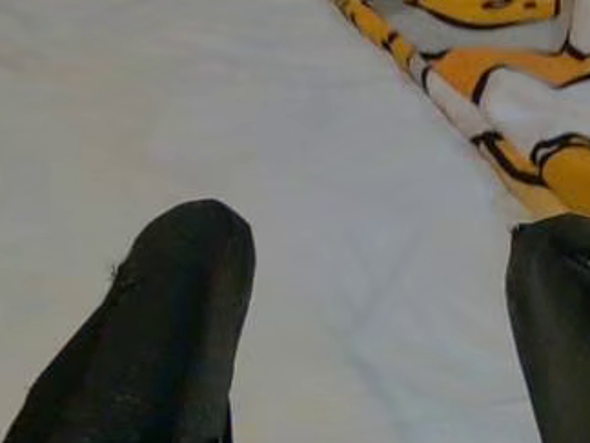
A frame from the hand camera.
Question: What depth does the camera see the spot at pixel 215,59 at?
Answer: ~54.4 centimetres

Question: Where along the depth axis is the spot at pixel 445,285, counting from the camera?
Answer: ~34.9 centimetres

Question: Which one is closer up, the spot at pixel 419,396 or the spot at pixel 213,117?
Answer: The spot at pixel 419,396

